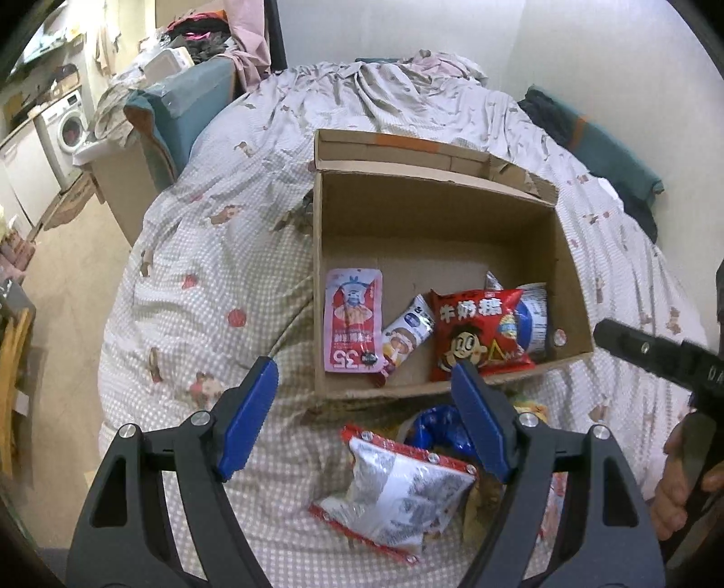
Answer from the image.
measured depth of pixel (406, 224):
306 mm.
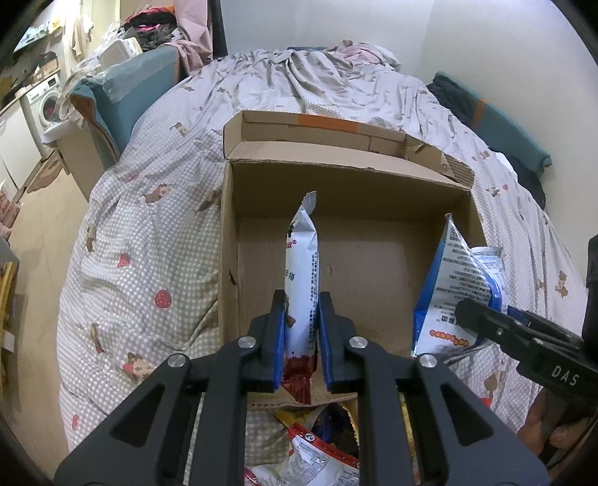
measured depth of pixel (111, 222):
272 mm.
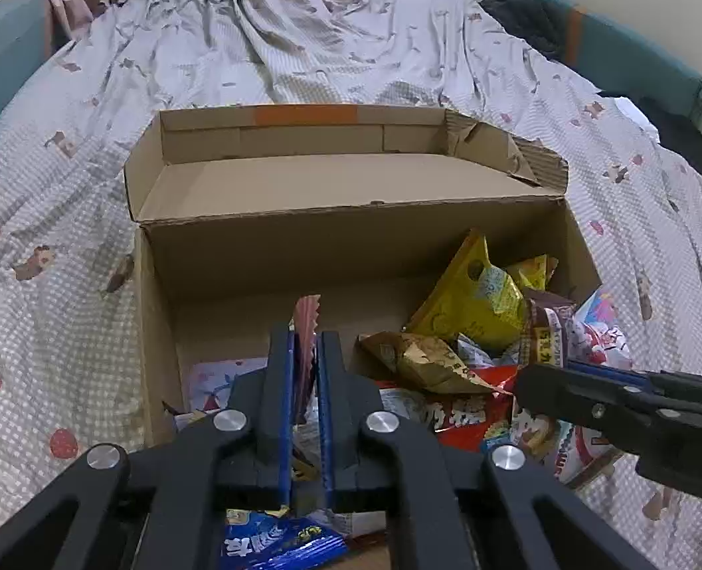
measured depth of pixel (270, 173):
271 mm.
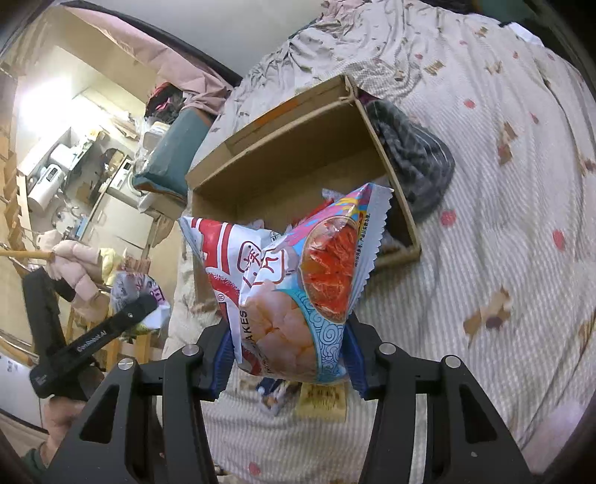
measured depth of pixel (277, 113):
396 mm.
